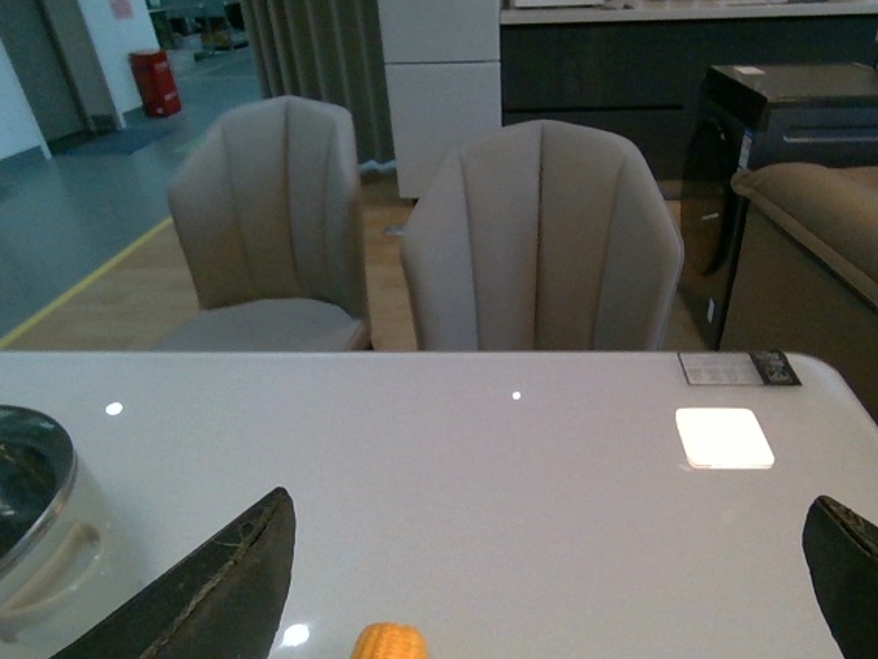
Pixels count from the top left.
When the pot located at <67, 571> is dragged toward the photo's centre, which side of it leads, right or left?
Right.
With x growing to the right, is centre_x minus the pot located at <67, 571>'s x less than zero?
No.
